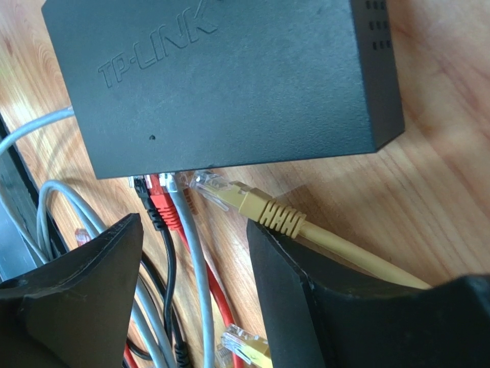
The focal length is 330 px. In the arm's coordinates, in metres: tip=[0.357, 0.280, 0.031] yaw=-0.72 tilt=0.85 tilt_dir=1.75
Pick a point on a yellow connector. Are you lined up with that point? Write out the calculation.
Yellow connector: pixel (235, 194)
Going straight down, the gripper lands at: (224, 206)
Error right in the image ≈ 0.020 m
Error up in the image ≈ 0.019 m
Image right, in the arm's axes = (cos(yaw), sin(yaw)) = (cos(-0.72), sin(-0.72)) = (0.752, -0.659)
Image up, in the arm's axes = (-sin(yaw), cos(yaw)) = (0.659, 0.752)
Move = error right · image right + error up · image up = 0.020 · (0.752, -0.659) + 0.019 · (0.659, 0.752) = (0.028, 0.001) m
New position = tip + move = (0.357, 0.280) + (0.028, 0.001) = (0.385, 0.281) m
Distance to move = √(0.028² + 0.001²) = 0.028 m
Lined up (within 0.02 m)? 0.028 ≥ 0.02, so no
